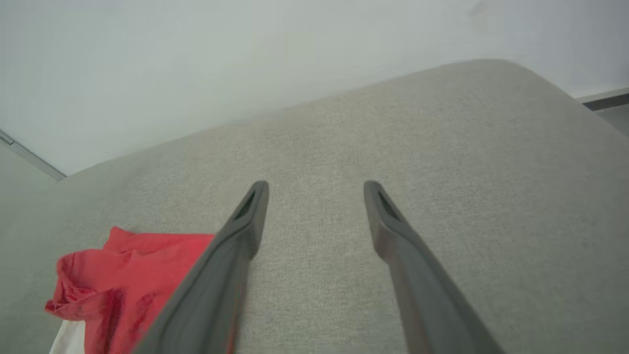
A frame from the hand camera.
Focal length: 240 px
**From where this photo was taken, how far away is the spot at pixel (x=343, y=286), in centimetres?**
21.0 centimetres

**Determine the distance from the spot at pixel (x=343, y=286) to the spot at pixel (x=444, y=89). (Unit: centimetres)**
32.0 centimetres

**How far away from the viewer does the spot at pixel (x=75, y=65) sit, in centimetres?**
57.9 centimetres

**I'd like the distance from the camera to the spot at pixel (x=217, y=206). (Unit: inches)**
12.4 inches

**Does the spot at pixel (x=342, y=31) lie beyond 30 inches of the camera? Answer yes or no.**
no

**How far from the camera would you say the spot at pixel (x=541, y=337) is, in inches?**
6.1 inches

